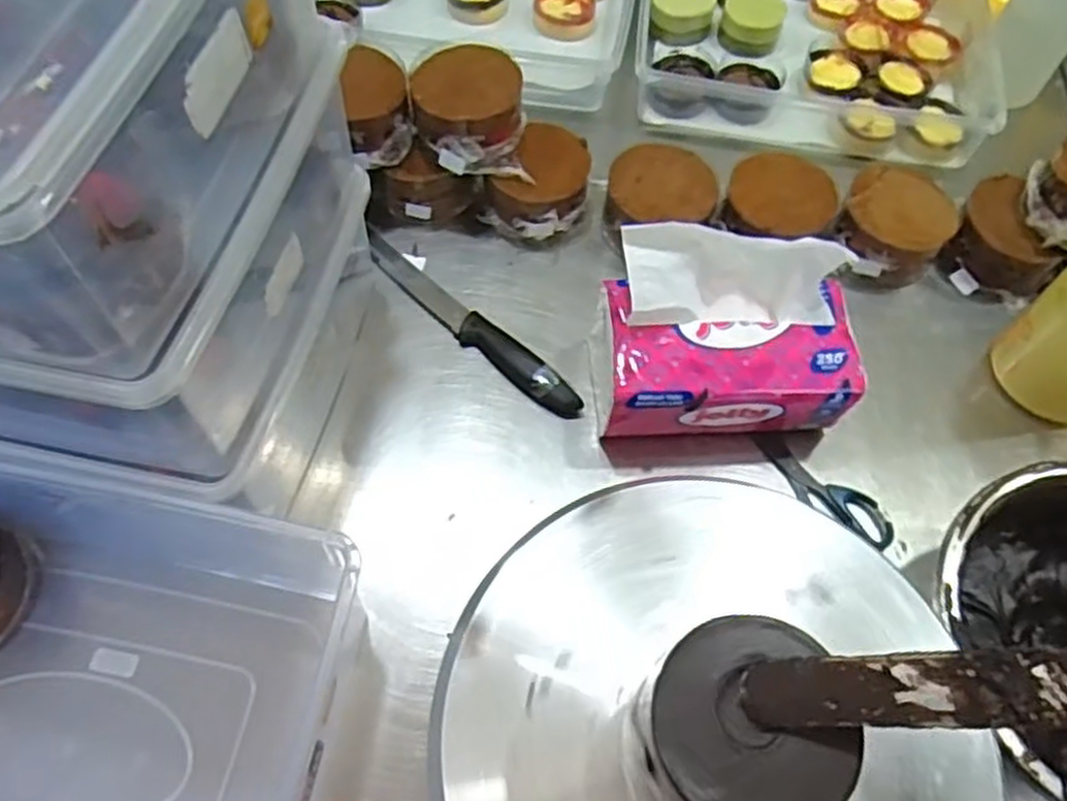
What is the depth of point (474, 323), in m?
0.677
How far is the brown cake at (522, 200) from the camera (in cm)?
73.1
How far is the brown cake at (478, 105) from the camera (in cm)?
68.8
